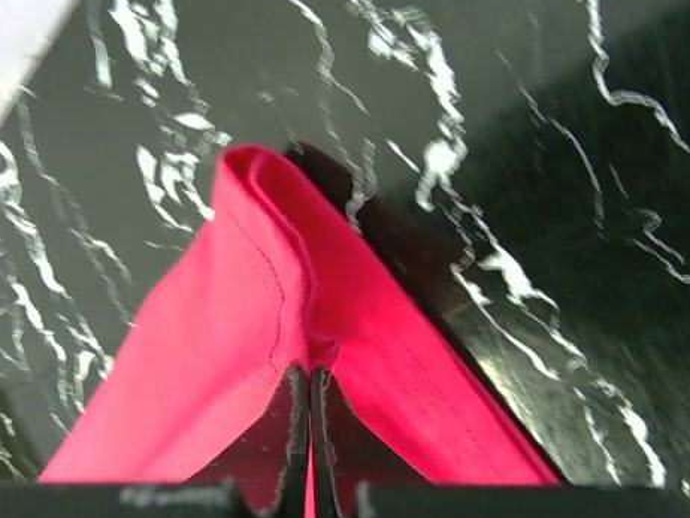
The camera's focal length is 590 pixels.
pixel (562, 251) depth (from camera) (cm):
16.3
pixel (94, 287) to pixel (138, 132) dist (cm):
8.6
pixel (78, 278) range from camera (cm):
28.7
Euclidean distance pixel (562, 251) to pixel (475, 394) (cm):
5.1
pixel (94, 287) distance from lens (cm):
28.2
